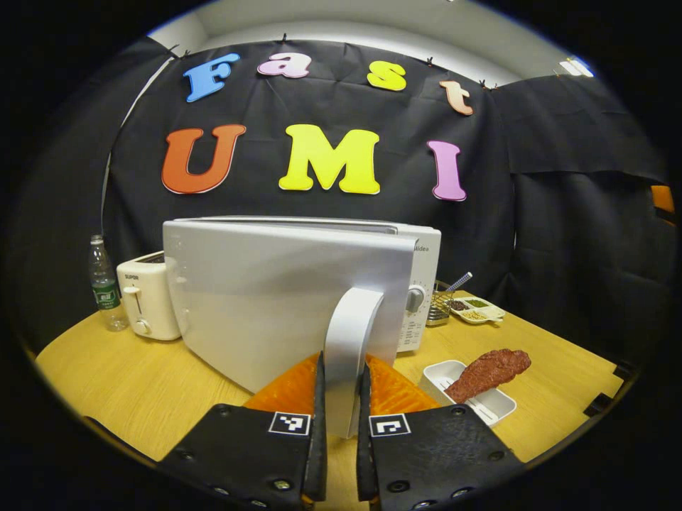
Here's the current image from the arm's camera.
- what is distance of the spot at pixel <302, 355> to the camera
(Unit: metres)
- 0.149 metres
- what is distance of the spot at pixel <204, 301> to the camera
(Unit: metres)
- 0.200 metres
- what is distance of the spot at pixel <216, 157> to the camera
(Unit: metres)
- 0.612 metres
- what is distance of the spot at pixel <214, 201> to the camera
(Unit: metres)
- 0.633 metres
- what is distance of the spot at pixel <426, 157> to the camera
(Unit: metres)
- 0.746 metres
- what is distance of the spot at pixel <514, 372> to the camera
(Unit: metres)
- 0.176 metres
